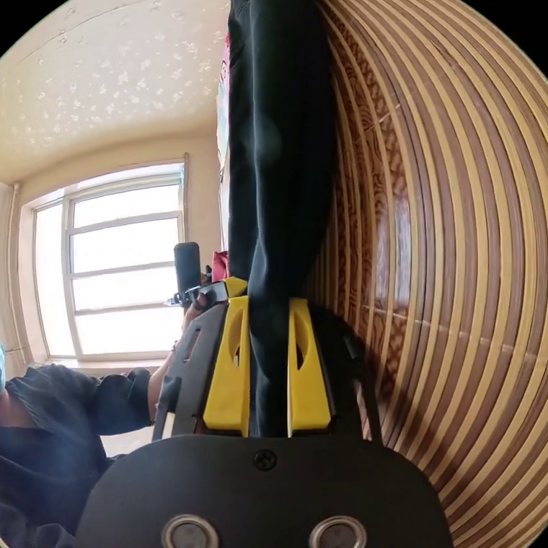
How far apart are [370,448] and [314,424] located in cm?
2.0

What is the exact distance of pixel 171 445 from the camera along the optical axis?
0.125ft

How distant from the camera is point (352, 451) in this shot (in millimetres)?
39

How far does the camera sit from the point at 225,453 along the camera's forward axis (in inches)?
1.50

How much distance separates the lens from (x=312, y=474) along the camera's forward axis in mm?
34

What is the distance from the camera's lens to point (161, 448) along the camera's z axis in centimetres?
3.7

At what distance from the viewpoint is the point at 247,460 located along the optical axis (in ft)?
0.121

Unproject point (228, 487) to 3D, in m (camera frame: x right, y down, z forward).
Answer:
(-0.011, 0.051, 0.030)

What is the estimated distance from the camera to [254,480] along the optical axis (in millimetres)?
32

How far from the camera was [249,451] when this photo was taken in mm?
39

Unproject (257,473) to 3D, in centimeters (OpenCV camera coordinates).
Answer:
(-0.4, 4.8, 3.4)

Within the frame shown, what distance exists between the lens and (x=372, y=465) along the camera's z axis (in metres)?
0.035

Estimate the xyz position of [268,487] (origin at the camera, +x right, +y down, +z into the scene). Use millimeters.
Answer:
(-1, 50, 31)
